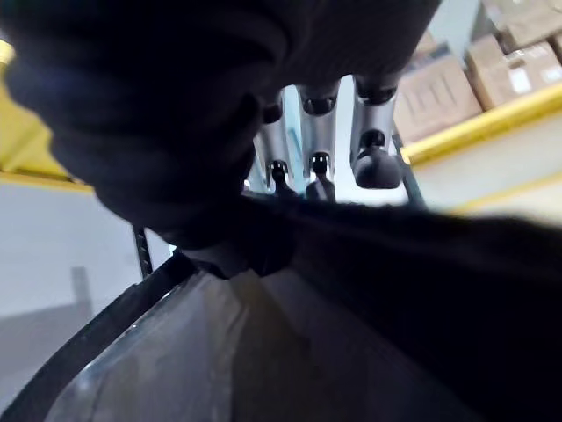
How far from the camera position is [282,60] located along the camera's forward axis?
2.51 inches

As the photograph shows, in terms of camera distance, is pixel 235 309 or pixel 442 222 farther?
pixel 235 309

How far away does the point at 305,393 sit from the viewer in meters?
0.079

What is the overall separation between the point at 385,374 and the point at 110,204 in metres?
0.091

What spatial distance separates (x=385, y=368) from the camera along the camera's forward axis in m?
0.072

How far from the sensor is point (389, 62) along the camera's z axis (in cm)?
8.1

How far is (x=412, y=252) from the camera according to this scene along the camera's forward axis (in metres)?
0.082

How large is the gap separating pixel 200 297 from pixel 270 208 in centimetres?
5.4

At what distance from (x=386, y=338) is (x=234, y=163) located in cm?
6.4

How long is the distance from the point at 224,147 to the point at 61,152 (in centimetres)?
4.2

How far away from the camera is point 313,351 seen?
0.084m

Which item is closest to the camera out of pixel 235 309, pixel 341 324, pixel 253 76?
pixel 253 76

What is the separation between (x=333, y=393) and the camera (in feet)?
0.248

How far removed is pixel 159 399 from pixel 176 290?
4.6 centimetres

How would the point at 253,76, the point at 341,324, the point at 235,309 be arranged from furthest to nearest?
1. the point at 235,309
2. the point at 341,324
3. the point at 253,76

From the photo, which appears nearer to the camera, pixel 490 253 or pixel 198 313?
pixel 490 253

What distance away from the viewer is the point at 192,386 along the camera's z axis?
10.9 centimetres

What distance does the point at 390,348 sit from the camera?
2.97 inches

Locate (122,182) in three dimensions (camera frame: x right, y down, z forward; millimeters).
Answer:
(-38, -11, 73)

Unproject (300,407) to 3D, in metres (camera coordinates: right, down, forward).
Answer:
(0.009, 0.052, 0.079)

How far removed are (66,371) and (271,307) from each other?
0.135 metres

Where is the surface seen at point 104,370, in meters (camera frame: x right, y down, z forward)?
(-0.071, 0.063, 0.120)

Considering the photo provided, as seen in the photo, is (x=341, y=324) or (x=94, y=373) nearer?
(x=341, y=324)
